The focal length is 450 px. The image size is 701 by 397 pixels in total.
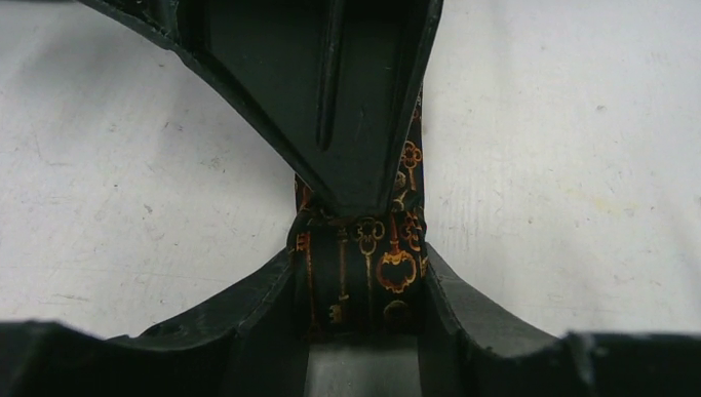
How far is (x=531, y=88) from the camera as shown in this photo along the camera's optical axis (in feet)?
0.653

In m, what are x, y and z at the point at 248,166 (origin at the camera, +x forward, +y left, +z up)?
(0.172, 0.038, 0.012)

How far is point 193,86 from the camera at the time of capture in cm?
19.1

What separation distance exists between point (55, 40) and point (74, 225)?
0.316ft

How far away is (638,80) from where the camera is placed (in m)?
0.206

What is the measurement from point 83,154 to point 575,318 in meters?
0.187

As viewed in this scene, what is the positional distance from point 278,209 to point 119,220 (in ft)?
0.178

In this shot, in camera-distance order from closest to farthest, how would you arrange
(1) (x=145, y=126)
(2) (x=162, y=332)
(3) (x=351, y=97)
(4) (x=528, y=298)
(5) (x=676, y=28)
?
(2) (x=162, y=332)
(3) (x=351, y=97)
(4) (x=528, y=298)
(1) (x=145, y=126)
(5) (x=676, y=28)

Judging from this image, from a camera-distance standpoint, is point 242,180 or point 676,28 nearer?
point 242,180

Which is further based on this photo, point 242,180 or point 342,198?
point 242,180

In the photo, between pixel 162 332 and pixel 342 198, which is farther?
pixel 342 198

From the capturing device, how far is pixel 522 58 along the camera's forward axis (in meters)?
0.209

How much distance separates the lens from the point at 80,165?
0.169m

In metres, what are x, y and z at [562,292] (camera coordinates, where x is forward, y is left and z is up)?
(0.150, -0.074, -0.033)

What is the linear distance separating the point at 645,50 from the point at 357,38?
188 mm

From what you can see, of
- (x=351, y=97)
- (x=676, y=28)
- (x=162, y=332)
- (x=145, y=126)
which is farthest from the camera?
(x=676, y=28)

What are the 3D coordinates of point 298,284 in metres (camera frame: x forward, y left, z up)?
(0.118, 0.014, -0.023)

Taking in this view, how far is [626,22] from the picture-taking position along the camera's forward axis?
0.747 ft

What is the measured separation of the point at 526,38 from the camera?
0.217 m

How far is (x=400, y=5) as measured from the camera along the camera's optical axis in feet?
0.347

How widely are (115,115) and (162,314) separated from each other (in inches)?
3.41

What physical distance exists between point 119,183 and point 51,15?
10.3cm

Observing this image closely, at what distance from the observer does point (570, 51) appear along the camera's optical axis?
213 mm
